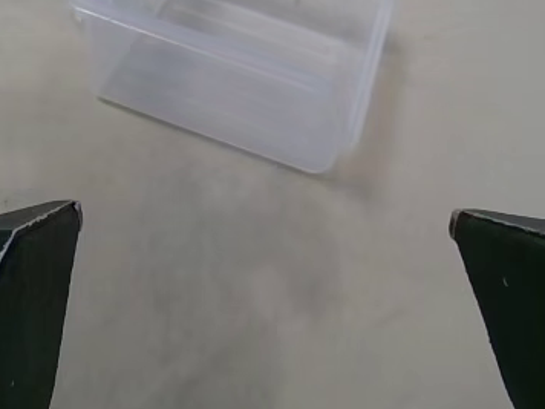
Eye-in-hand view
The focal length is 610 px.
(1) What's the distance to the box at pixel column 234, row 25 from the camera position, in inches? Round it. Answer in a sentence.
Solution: Measured from the camera, the box at pixel column 234, row 25 is 11 in away.
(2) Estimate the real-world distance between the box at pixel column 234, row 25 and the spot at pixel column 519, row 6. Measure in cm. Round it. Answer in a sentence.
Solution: The vector from the box at pixel column 234, row 25 to the spot at pixel column 519, row 6 has a length of 17 cm.
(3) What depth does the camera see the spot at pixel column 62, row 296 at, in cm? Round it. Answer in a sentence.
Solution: Seen from the camera, the spot at pixel column 62, row 296 lies at a depth of 9 cm.
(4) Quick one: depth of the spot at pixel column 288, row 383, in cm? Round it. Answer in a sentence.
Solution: In camera coordinates, the spot at pixel column 288, row 383 has a depth of 18 cm.
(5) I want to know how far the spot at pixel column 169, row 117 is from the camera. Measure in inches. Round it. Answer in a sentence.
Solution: The z-distance from the camera to the spot at pixel column 169, row 117 is 9 in.
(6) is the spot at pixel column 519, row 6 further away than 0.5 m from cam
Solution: No.
